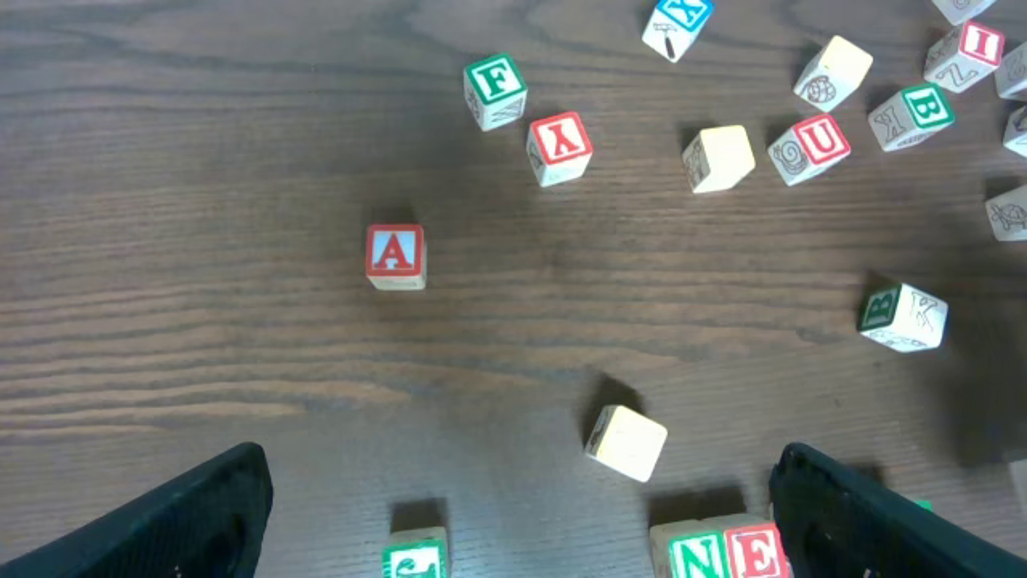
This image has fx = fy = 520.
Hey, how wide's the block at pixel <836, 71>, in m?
0.034 m
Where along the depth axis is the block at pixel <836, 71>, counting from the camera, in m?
0.340 m
